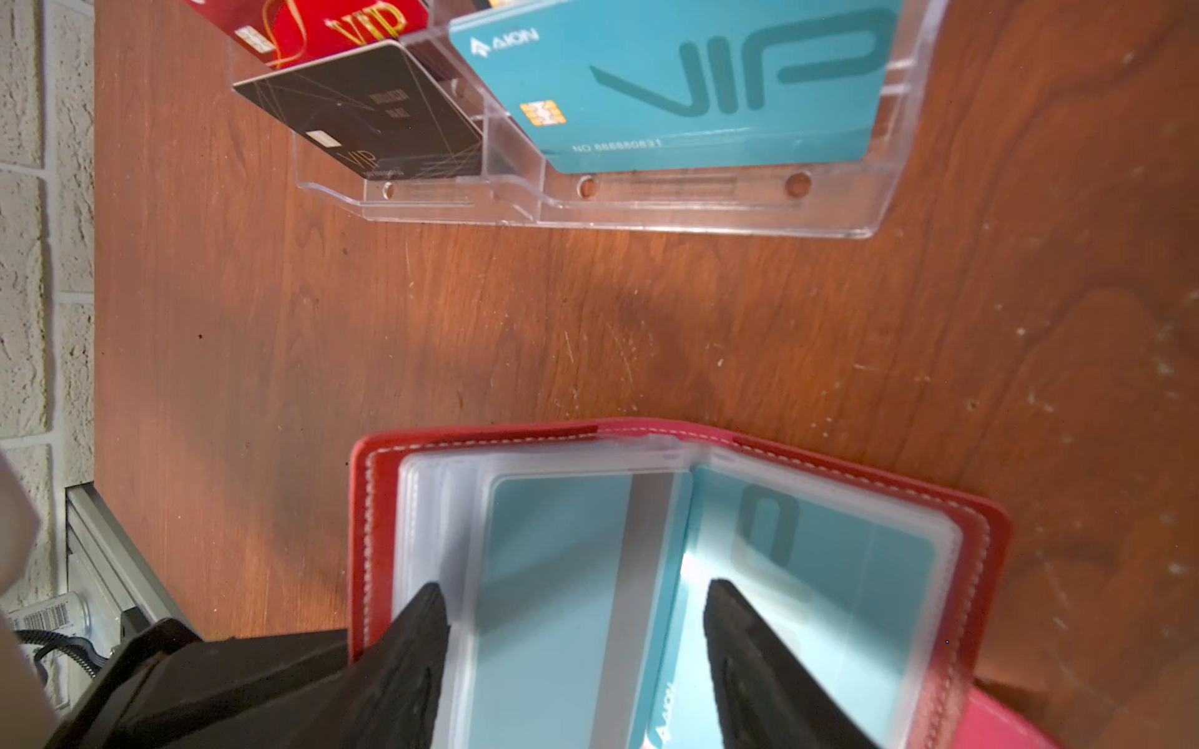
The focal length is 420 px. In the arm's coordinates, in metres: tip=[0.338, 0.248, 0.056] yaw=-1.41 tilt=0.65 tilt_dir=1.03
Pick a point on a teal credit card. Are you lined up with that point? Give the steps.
Teal credit card: at (634, 84)
Going straight down, the gripper lands at: (596, 576)
Error right in the image ~ 0.010 m
Error up in the image ~ 0.109 m
Image right, in the arm's axes = (cos(yaw), sin(yaw)) = (cos(-1.41), sin(-1.41)) = (0.160, -0.987)
Image up, in the arm's axes = (-sin(yaw), cos(yaw)) = (0.987, 0.160)
Move = error right * image right + error up * image up = 0.010 * (0.160, -0.987) + 0.109 * (0.987, 0.160) = (0.109, 0.008) m
Goal = tip + move = (0.338, 0.248) + (0.109, 0.008) = (0.447, 0.256) m
Length of the move = sqrt(0.109**2 + 0.008**2) = 0.109 m
Lined up (within 0.02 m)? 0.109 >= 0.02, so no
